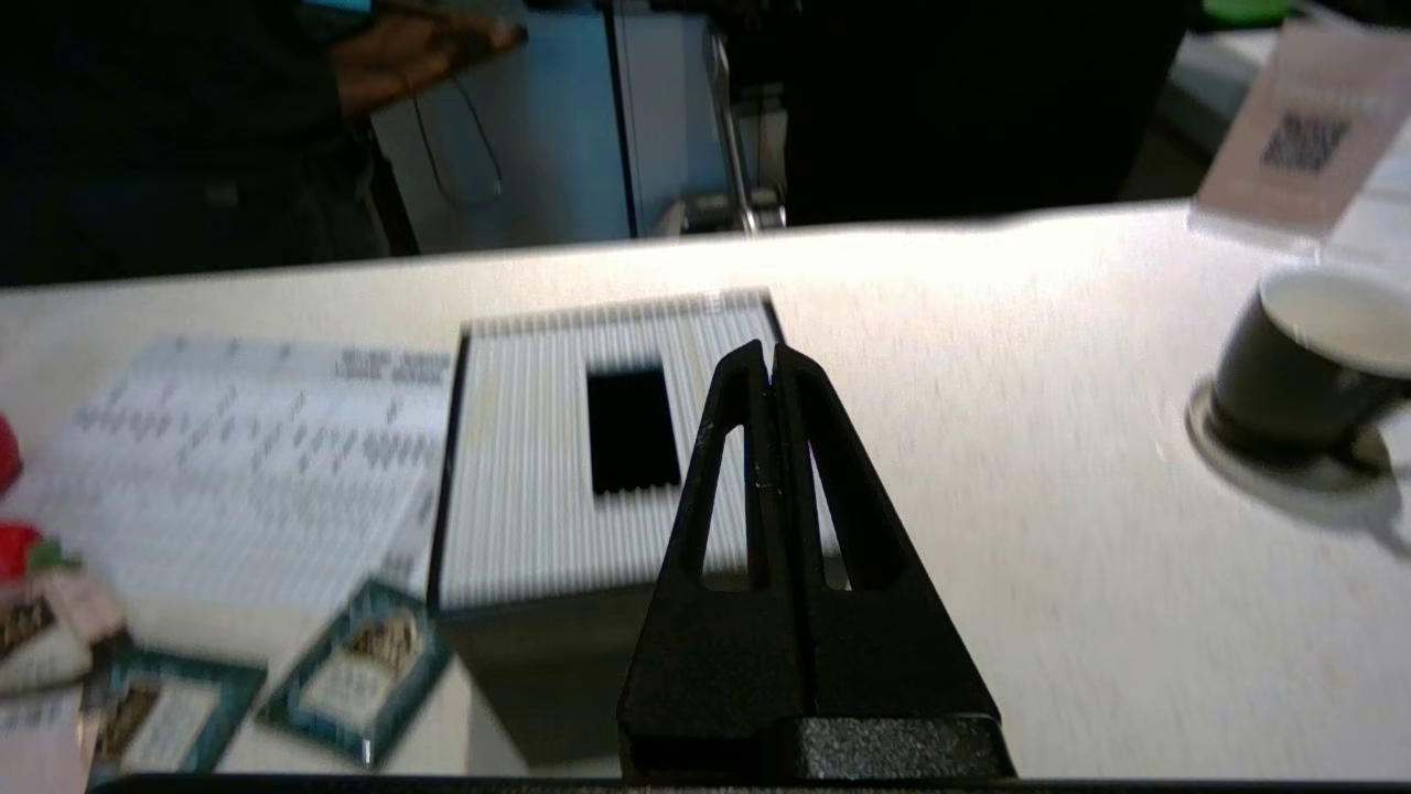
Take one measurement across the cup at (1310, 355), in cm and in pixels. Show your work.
Actual size: about 11.1 cm
Endpoints: (1310, 268), (1310, 460)
Size in pixels = 460 - 268 = 192 px
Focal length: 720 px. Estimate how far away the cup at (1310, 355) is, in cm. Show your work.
Depth = focal length * actual size / size in pixels = 720 * 11.1 / 192 = 41.6 cm
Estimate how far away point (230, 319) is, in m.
0.55
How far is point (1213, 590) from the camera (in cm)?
37.3
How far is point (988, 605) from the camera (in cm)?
36.9
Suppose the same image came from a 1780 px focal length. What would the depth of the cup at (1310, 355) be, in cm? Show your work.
Depth = focal length * actual size / size in pixels = 1780 * 11.1 / 192 = 102.9 cm
